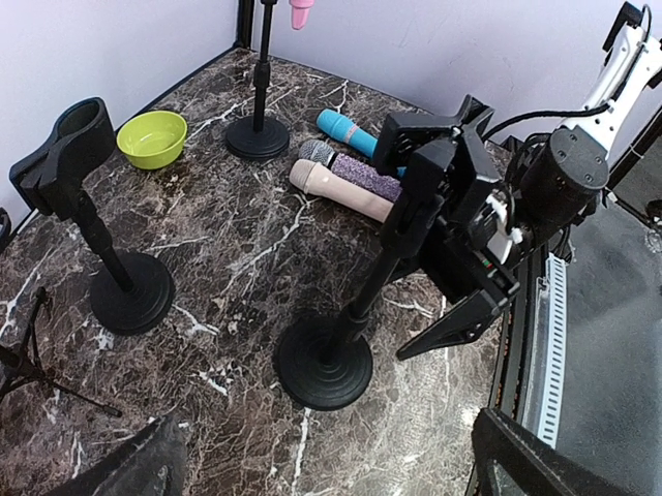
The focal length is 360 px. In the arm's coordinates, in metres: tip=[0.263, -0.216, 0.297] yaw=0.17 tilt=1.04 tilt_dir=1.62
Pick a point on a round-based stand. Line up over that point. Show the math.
Round-based stand: pixel (134, 312)
Going straight down, the gripper lands at: (277, 458)
Error right in the picture ≈ -0.172 m
Error up in the picture ≈ 0.144 m
Picture right, in the arm's axes = (cos(yaw), sin(yaw)) = (cos(0.17), sin(0.17)) = (0.986, 0.169)
Picture up, in the arm's axes = (-sin(yaw), cos(yaw)) = (-0.169, 0.986)
Move = error right * picture right + error up * picture up = -0.172 * (0.986, 0.169) + 0.144 * (-0.169, 0.986) = (-0.194, 0.113) m
New position = tip + move = (0.263, -0.216) + (-0.194, 0.113) = (0.069, -0.103) m
Distance to move = sqrt((-0.194)^2 + 0.113^2) = 0.225 m
Lined up already (within 0.02 m)? 0.225 >= 0.02, so no
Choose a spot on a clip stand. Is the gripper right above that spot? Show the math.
Clip stand: pixel (131, 291)
Going straight down, the gripper lands at: (277, 458)
Error right in the picture ≈ -0.181 m
Error up in the picture ≈ 0.168 m
Picture right, in the arm's axes = (cos(yaw), sin(yaw)) = (cos(0.17), sin(0.17)) = (0.986, 0.169)
Picture up, in the arm's axes = (-sin(yaw), cos(yaw)) = (-0.169, 0.986)
Move = error right * picture right + error up * picture up = -0.181 * (0.986, 0.169) + 0.168 * (-0.169, 0.986) = (-0.207, 0.135) m
New position = tip + move = (0.263, -0.216) + (-0.207, 0.135) = (0.056, -0.081) m
Distance to move = sqrt((-0.207)^2 + 0.135^2) = 0.247 m
Lined up (within 0.02 m)? 0.247 >= 0.02, so no
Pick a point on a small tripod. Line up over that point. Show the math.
Small tripod: pixel (28, 367)
Going straight down, the gripper lands at: (277, 458)
Error right in the picture ≈ -0.269 m
Error up in the picture ≈ 0.047 m
Picture right, in the arm's axes = (cos(yaw), sin(yaw)) = (cos(0.17), sin(0.17)) = (0.986, 0.169)
Picture up, in the arm's axes = (-sin(yaw), cos(yaw)) = (-0.169, 0.986)
Move = error right * picture right + error up * picture up = -0.269 * (0.986, 0.169) + 0.047 * (-0.169, 0.986) = (-0.273, 0.001) m
New position = tip + move = (0.263, -0.216) + (-0.273, 0.001) = (-0.010, -0.215) m
Distance to move = sqrt((-0.273)^2 + 0.001^2) = 0.273 m
Lined up already (within 0.02 m)? 0.273 >= 0.02, so no
